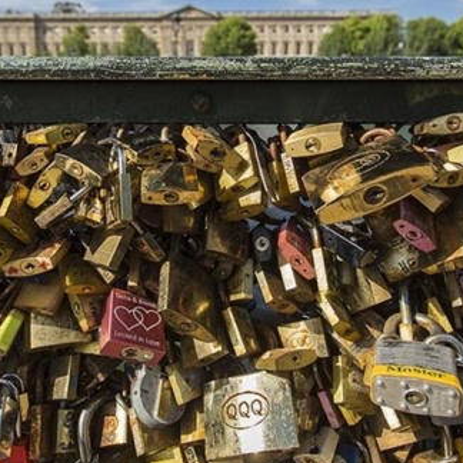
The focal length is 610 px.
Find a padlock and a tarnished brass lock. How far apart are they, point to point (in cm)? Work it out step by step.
Padlock: pixel (415, 373), depth ≈ 28.6 cm
Tarnished brass lock: pixel (367, 180), depth ≈ 28.5 cm
Offset across the image ≈ 9.3 cm
Depth offset = 28.6 - 28.5 = 0.1 cm
Total distance = √(offset across the image² + depth offset²) = √(9.3² + 0.1²) = 9.3 cm
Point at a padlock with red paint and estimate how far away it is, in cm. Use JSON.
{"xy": [132, 329], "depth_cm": 32.9}
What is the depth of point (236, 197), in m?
0.328
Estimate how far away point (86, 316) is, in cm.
34.4
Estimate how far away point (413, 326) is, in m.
0.331
